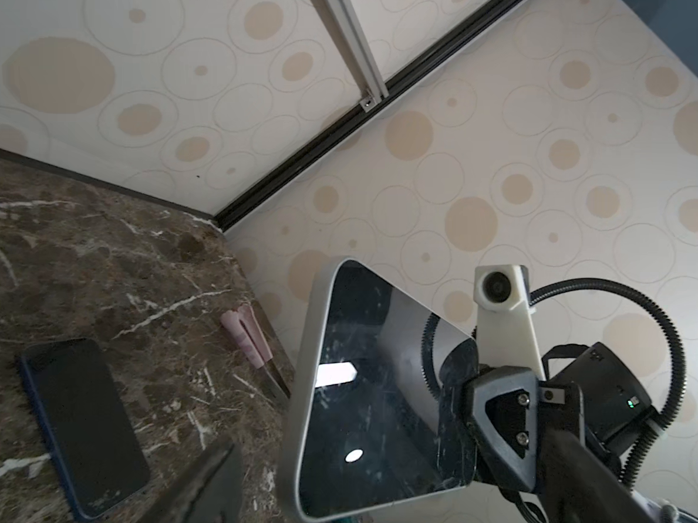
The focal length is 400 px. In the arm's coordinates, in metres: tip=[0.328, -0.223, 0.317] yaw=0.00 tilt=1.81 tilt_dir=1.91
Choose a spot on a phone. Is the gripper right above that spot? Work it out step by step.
Phone: pixel (92, 443)
Spot straight below the gripper: below the image
Offset right in the image ≈ -0.041 m
Offset up in the image ≈ 0.244 m
Image right, in the arm's axes = (cos(yaw), sin(yaw)) = (cos(0.00), sin(0.00)) = (1.000, 0.000)
Image up, in the arm's axes = (-sin(yaw), cos(yaw)) = (0.000, 1.000)
Move = offset right × image right + offset up × image up = -0.041 × (1.000, 0.000) + 0.244 × (0.000, 1.000) = (-0.041, 0.244) m
Goal = tip + move = (0.328, -0.223) + (-0.041, 0.244) = (0.287, 0.021) m
Distance to move = √((-0.041)² + 0.244²) = 0.247 m
Lined up (within 0.02 m)? 0.247 ≥ 0.02, so no
